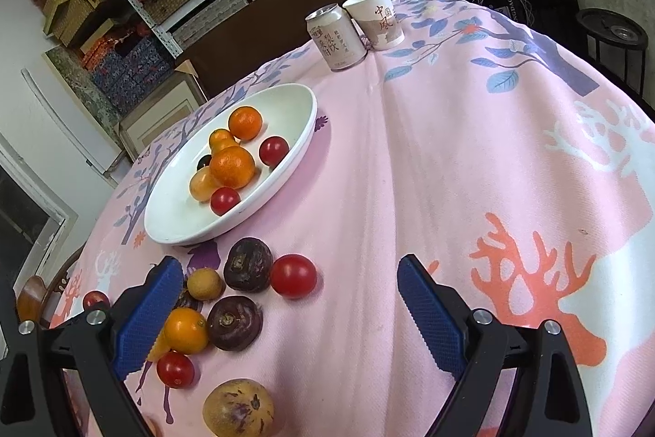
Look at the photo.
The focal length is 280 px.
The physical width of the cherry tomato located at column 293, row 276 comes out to three centimetres.
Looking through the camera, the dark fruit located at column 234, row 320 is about seventeen centimetres away.
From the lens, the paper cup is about thirty-two centimetres away.
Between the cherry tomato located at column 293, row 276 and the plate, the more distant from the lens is the plate.
